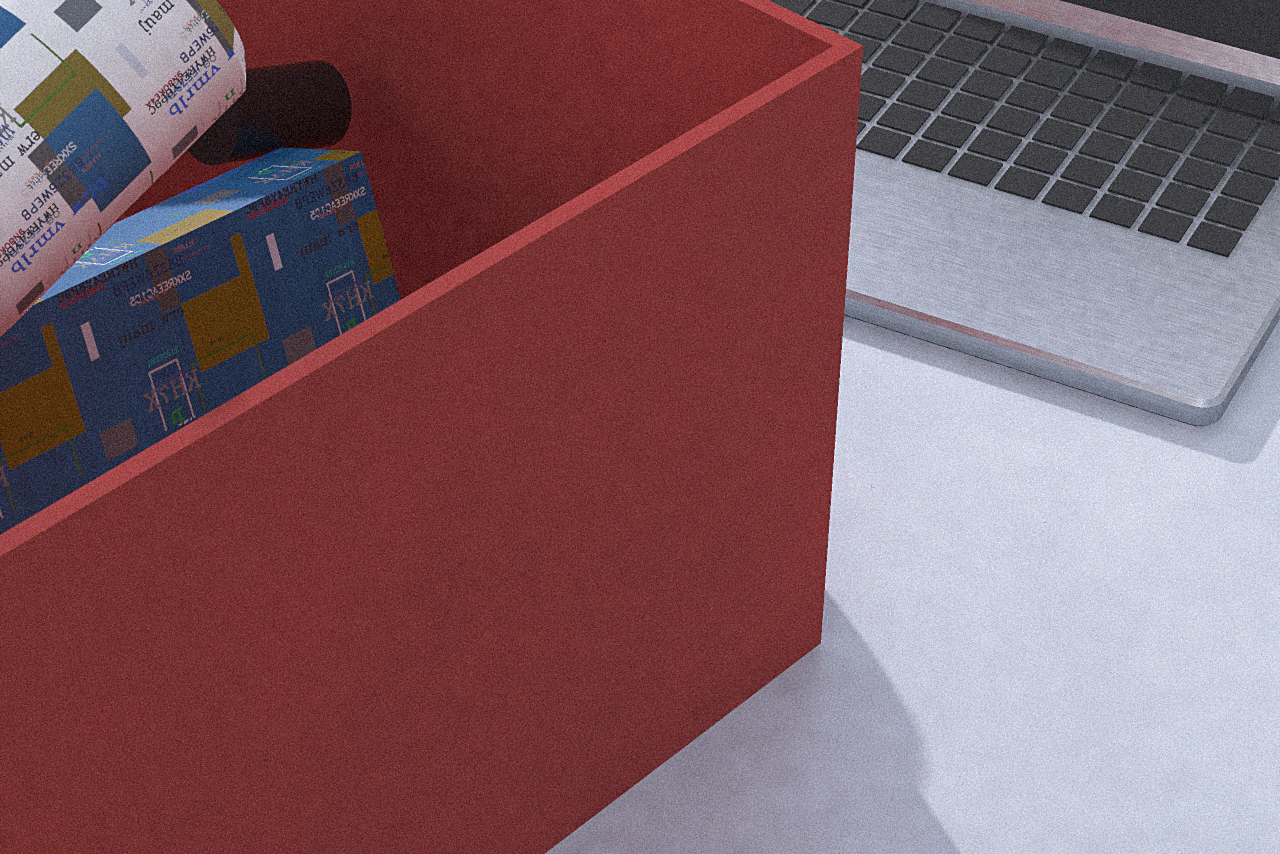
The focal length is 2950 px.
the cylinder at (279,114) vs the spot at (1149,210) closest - the cylinder at (279,114)
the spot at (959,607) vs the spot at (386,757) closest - the spot at (386,757)
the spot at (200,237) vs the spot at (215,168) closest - the spot at (200,237)
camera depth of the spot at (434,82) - 0.928 m
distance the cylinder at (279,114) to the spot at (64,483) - 0.148 m
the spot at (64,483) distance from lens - 0.821 m
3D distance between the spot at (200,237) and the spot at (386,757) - 0.169 m
